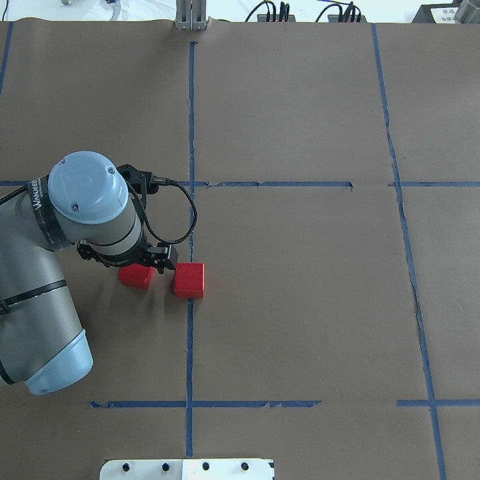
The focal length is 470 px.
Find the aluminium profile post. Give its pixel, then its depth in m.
(191, 15), 0.992 m
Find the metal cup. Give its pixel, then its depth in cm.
(469, 11), 107.5 cm
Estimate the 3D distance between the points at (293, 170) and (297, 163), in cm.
2.1
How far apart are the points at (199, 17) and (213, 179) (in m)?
0.377
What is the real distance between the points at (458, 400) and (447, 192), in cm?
38.1
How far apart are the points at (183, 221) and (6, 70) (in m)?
0.510
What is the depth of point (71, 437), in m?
0.738
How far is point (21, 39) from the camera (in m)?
1.012
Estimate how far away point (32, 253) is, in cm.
50.0
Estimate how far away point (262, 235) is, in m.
0.862
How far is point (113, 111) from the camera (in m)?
0.954
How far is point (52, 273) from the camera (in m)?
0.513
